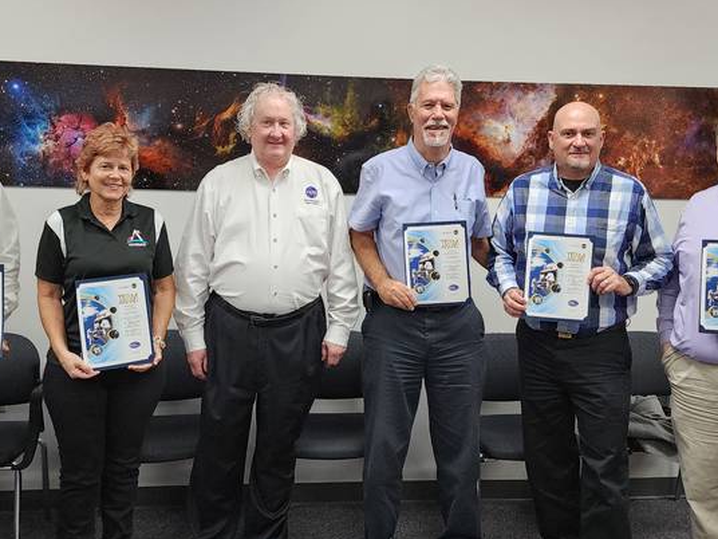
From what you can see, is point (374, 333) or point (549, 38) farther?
point (549, 38)

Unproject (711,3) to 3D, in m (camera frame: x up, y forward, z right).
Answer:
(1.40, 3.91, 1.86)

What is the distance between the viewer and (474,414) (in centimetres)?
291

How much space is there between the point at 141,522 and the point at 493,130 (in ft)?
8.53

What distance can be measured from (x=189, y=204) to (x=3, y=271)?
1283mm

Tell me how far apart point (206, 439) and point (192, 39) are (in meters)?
1.92

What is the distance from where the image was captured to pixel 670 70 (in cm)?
392

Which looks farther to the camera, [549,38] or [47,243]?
[549,38]

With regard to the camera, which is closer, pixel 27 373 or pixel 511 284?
pixel 511 284

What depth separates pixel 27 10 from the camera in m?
3.51

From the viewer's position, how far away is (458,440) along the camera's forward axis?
9.58 feet

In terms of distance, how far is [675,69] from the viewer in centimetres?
392

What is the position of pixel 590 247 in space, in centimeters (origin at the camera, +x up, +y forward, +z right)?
(8, 265, 82)

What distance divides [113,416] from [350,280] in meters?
1.02

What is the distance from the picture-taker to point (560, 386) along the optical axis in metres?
2.85

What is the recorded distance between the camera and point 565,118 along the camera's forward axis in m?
2.70

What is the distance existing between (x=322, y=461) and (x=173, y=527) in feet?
2.66

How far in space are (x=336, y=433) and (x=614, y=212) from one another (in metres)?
1.58

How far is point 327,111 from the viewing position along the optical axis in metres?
3.71

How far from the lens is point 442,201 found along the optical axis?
2.88 meters

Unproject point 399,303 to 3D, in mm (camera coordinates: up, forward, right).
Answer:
(-128, 2804, 154)
